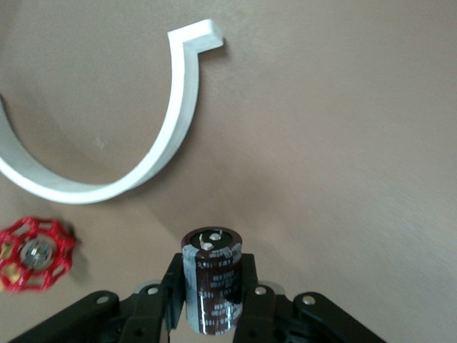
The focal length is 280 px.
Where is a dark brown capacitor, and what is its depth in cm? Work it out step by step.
Location: (211, 279)
Opposite edges: (185, 281), (241, 280)
Size in the image = √((241 − 185)² + (281 − 280)²) = 56 px
Real size ≈ 2.7 cm
Depth = focal length × real size / size in the image = 280 × 2.7 / 56 = 13.5 cm
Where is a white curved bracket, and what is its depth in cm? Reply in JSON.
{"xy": [158, 154], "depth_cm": 15.5}
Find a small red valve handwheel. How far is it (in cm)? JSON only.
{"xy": [34, 255], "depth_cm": 18.4}
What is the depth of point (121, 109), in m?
0.187
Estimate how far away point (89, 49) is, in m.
0.183
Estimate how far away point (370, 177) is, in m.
0.165
